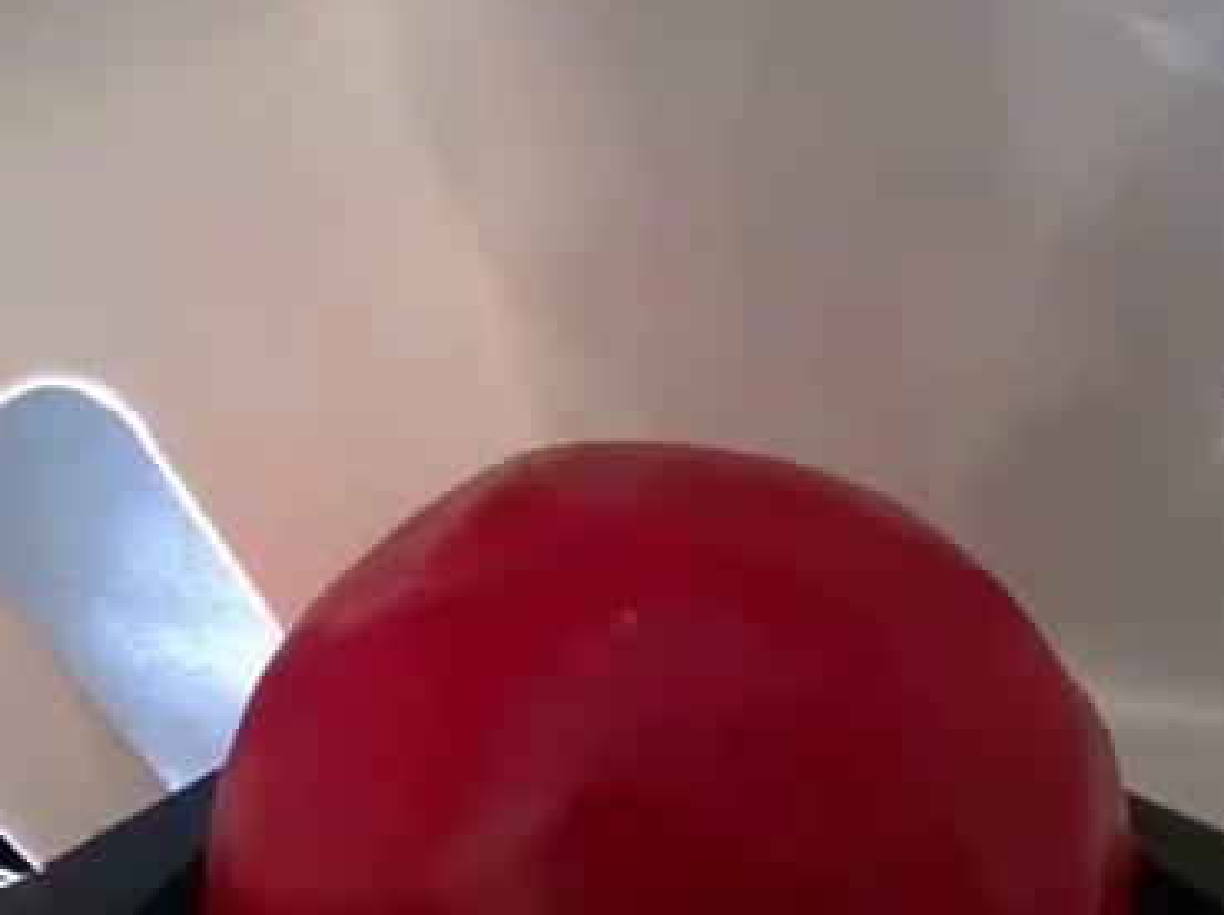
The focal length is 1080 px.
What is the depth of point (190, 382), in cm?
16.7
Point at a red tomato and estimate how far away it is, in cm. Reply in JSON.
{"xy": [668, 853], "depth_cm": 6.2}
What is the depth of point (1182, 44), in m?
0.087
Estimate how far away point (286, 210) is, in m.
0.137
